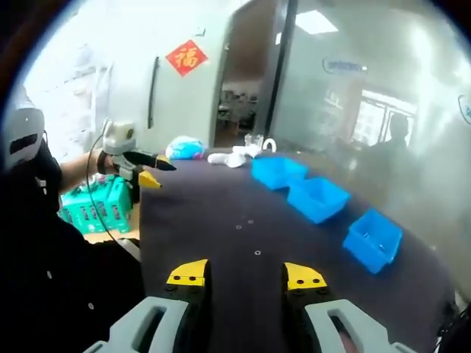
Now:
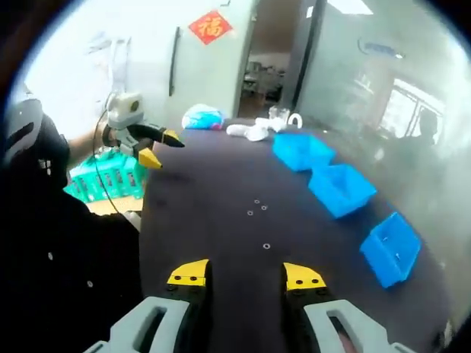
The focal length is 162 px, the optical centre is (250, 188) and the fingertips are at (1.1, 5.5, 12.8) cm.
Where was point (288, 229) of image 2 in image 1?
[274, 237]
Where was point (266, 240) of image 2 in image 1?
[256, 248]
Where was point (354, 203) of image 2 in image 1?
[332, 208]
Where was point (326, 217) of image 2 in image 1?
[307, 224]
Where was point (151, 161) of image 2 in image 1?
[151, 182]
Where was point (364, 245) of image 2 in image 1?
[346, 241]
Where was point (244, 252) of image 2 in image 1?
[239, 259]
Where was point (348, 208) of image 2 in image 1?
[326, 214]
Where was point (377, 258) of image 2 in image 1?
[361, 250]
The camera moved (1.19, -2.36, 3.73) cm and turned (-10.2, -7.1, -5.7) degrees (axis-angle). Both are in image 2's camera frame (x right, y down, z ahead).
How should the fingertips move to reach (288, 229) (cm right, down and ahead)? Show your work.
In image 1: (274, 237)
Lens distortion: small
Corrected for the turn = (274, 237) rotated by (10.2, 7.1, 5.7) degrees = (290, 211)
Parallax in y = 211 - 229 = -18 px
Pixels from centre = 211 - 188 = 23 px
Depth = (focal length × move down - pixels from centre × move ahead) / parallax = (162 × (-2.36) - 23 × 3.73) / (-18) = (-382.32 - 85.79) / (-18) = -468.11 / (-18) = 26.0 cm
Right of the camera ≈ 6.3 cm
Down from the camera ≈ 6.9 cm
From the fingertips = (right, down, depth) - fingertips = (6.3, 6.9, 26.0) - (1.1, 5.5, 12.8) = (5.2, 1.4, 13.2) cm
If I closed now, would that point be between the fingertips? no
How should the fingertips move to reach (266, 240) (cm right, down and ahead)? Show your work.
In image 1: (256, 248)
Lens distortion: small
Corrected for the turn = (256, 248) rotated by (10.2, 7.1, 5.7) degrees = (271, 219)
Parallax in y = 219 - 240 = -21 px
Pixels from centre = 219 - 188 = 31 px
Depth = (focal length × move down - pixels from centre × move ahead) / parallax = (162 × (-2.36) - 31 × 3.73) / (-21) = (-382.32 - 115.63) / (-21) = -497.95 / (-21) = 23.7 cm
Right of the camera ≈ 2.4 cm
Down from the camera ≈ 8.0 cm
From the fingertips = (right, down, depth) - fingertips = (2.4, 8.0, 23.7) - (1.1, 5.5, 12.8) = (1.3, 2.5, 10.9) cm
If I closed now, would that point be between the fingertips? no
